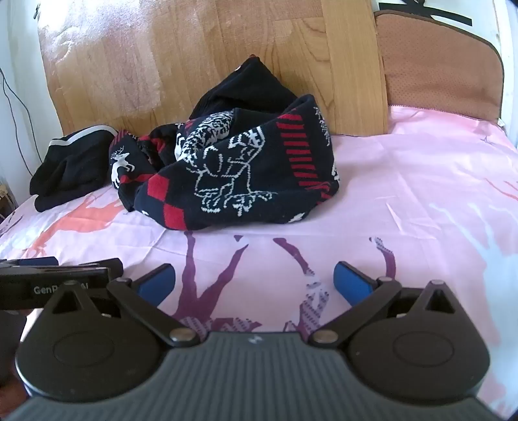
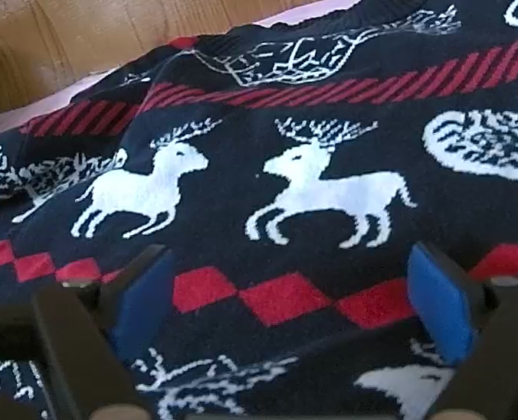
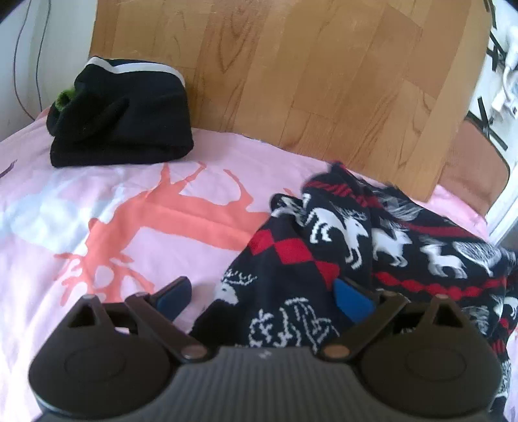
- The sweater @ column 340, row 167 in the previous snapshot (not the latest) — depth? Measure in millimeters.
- 172 millimeters
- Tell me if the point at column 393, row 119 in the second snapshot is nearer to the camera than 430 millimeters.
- Yes
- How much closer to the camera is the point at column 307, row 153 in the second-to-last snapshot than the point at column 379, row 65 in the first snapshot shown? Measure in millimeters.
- 113 millimeters
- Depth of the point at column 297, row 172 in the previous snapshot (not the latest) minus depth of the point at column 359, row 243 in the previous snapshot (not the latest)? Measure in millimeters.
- 31 millimeters
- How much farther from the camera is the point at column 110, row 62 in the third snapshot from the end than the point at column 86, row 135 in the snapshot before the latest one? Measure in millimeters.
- 69 millimeters
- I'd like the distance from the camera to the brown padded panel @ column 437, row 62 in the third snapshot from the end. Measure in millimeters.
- 268 millimeters
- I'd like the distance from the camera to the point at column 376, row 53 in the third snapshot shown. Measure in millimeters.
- 296 millimeters
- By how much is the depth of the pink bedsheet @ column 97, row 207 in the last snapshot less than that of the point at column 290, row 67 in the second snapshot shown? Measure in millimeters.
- 82 millimeters
